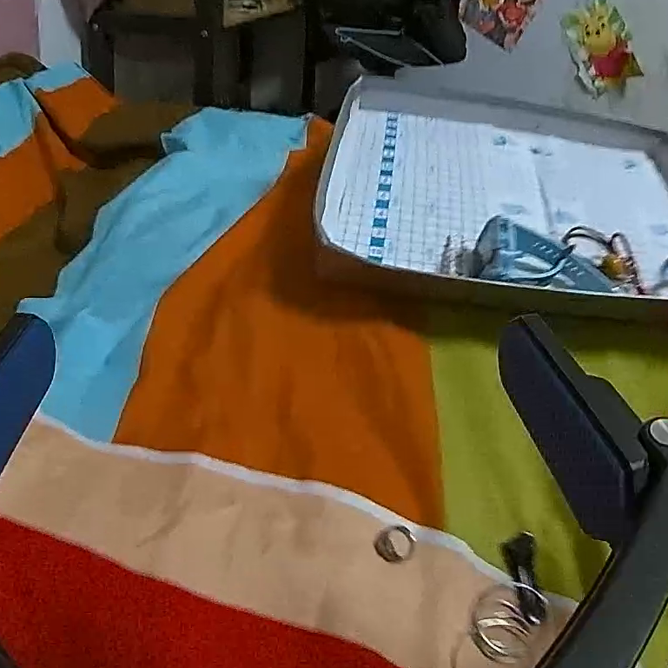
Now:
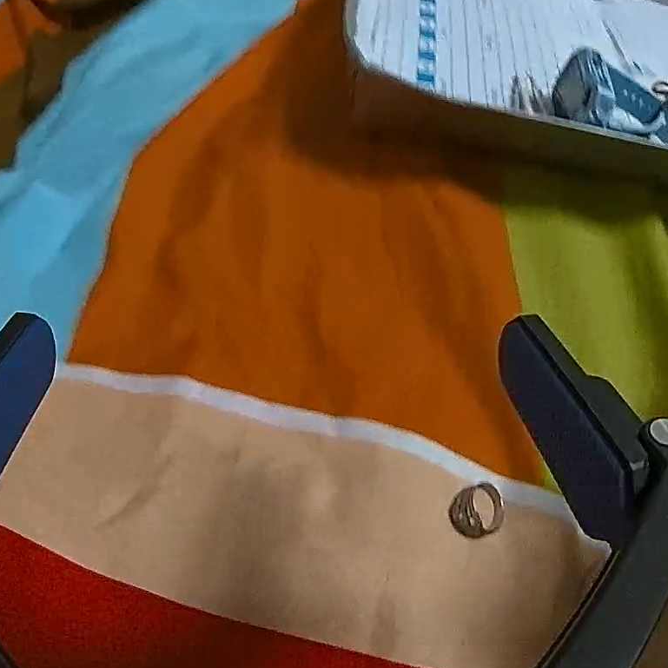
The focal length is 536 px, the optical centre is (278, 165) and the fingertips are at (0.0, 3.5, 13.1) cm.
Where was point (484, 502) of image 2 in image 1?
[399, 539]
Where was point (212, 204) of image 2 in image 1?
[216, 333]
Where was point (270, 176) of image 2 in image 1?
[255, 315]
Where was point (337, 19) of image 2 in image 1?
[311, 196]
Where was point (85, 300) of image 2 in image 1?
[125, 400]
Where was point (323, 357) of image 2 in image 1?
[292, 442]
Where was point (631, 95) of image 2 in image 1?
[540, 246]
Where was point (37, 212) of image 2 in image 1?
[84, 335]
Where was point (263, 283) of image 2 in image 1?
[251, 391]
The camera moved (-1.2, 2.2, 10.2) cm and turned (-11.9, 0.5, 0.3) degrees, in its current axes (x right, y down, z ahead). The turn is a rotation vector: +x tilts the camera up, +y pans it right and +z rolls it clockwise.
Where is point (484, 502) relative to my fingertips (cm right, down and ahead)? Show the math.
Match in image 1: (399, 539)
Lens distortion: too large to triangulate
Depth by eye: about 15.1 cm
Right of the camera: about 7.2 cm
Down from the camera: about 11.9 cm
From the fingertips = (right, down, depth) - fingertips = (7.2, 11.9, 15.1) - (0.0, 3.5, 13.1) = (7.2, 8.4, 2.0) cm
Between the fingers? no
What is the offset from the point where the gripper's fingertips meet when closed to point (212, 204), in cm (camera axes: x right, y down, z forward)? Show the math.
Match in image 1: (216, 333)
Lens distortion: too large to triangulate
Depth by eye: about 25.2 cm
Right of the camera = (x - centre x) * depth / focal length = (212 - 278) * 25.2 / 536 = -3.1 cm
Down from the camera = (y - centre y) * depth / focal length = (204 - 165) * 25.2 / 536 = 1.8 cm
From the fingertips = (right, down, depth) - fingertips = (-3.1, 1.8, 25.2) - (0.0, 3.5, 13.1) = (-3.1, -1.7, 12.1) cm
Between the fingers? no
